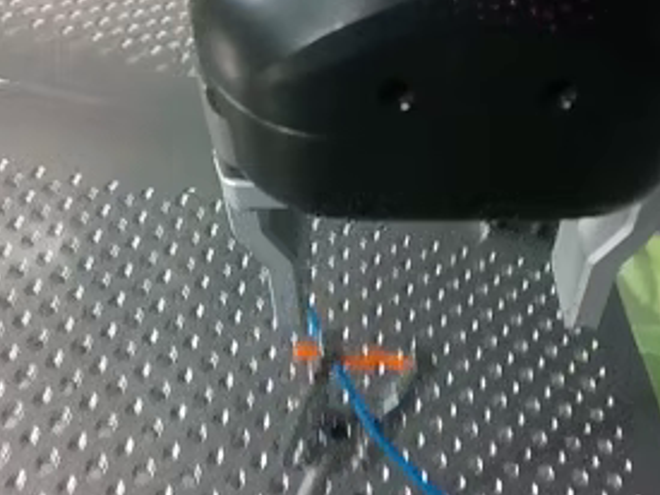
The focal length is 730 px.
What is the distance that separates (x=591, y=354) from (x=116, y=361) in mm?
273

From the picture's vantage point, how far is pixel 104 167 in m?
0.447

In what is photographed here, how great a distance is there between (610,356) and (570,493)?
10.5cm

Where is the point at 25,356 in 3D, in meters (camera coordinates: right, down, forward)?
(-0.142, 0.051, 0.353)

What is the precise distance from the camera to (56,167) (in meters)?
0.439

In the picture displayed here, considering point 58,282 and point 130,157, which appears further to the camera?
point 130,157

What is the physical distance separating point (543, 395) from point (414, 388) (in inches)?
3.08

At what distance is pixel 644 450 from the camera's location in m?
0.395

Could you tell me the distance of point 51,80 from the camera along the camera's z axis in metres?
0.486

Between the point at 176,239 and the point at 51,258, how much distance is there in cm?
6.5

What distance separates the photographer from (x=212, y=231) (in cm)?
43.4

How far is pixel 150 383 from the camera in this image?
35.7 centimetres

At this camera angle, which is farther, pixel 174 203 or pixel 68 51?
pixel 68 51

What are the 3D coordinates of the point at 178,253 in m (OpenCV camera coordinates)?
(-0.084, 0.004, 0.415)

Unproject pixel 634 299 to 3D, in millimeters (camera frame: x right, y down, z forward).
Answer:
(204, 34, 476)

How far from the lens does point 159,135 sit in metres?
0.476

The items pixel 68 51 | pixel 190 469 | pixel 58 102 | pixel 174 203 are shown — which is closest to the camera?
pixel 190 469

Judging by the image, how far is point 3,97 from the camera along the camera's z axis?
1.528ft

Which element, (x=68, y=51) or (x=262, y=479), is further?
(x=68, y=51)

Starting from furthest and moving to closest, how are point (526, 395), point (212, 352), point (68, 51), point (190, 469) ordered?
point (68, 51), point (526, 395), point (212, 352), point (190, 469)

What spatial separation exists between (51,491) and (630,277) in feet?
1.235

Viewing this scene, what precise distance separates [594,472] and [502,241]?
0.166 meters

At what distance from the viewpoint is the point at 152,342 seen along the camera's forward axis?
0.378 meters
